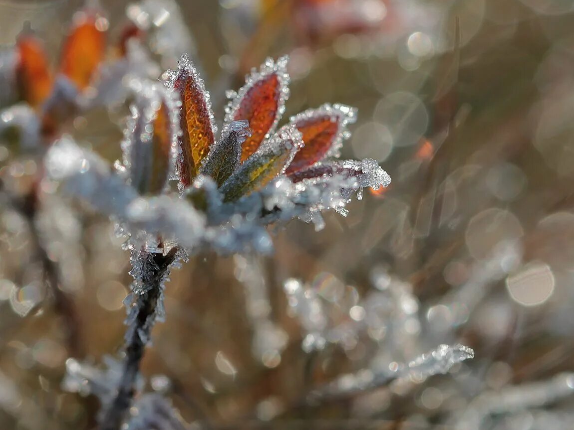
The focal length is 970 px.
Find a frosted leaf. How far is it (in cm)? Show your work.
Location: (192, 119)
Opposite edges: (185, 54), (190, 183)
Size in the image = sqrt((190 - 185)^2 + (183 - 54)^2) = 129 px
Physical size ≈ 1.5 cm
Depth = focal length * physical size / size in the image = 970 * 1.5 / 129 = 11.3 cm
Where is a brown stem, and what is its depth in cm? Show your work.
Location: (54, 280)
Opposite edges: (25, 197), (78, 356)
Size in the image = sqrt((78 - 25)^2 + (356 - 197)^2) = 168 px
Physical size ≈ 2.8 cm
Depth = focal length * physical size / size in the image = 970 * 2.8 / 168 = 16.2 cm
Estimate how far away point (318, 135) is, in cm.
12.0
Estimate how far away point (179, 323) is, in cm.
18.2
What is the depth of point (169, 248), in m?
0.112
